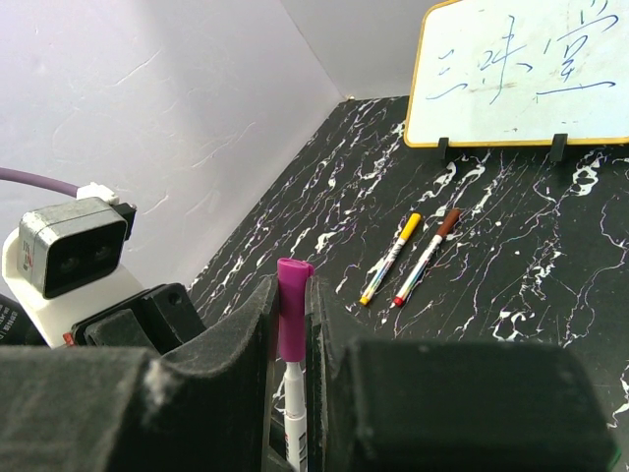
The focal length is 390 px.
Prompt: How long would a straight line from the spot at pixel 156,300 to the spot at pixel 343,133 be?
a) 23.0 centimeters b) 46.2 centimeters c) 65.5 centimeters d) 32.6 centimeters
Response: c) 65.5 centimeters

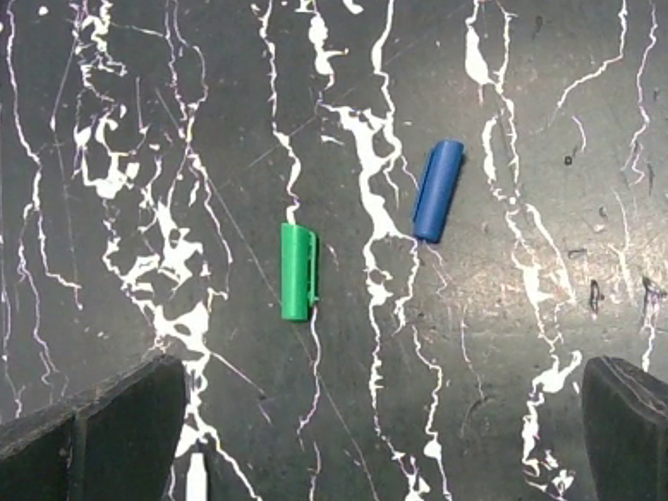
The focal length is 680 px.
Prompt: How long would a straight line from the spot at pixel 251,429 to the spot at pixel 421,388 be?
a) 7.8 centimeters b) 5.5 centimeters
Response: a) 7.8 centimeters

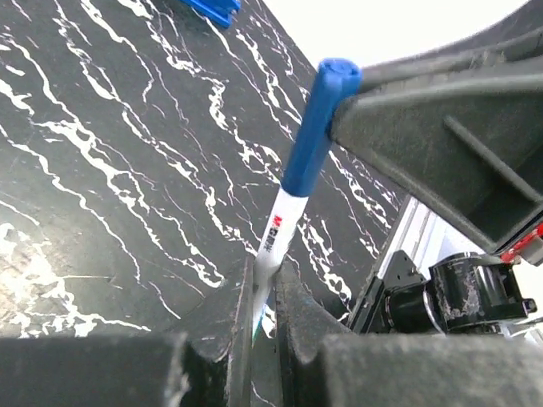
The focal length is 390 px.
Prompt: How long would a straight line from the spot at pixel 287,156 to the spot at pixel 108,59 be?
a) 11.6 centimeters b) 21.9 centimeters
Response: b) 21.9 centimeters

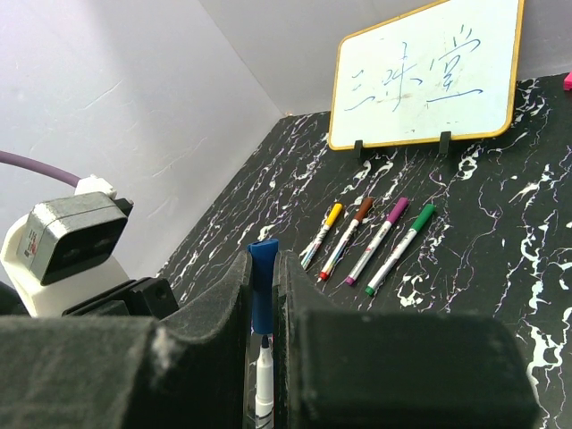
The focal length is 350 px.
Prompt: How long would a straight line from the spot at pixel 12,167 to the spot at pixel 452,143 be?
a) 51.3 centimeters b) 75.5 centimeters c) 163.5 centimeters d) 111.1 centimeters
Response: b) 75.5 centimeters

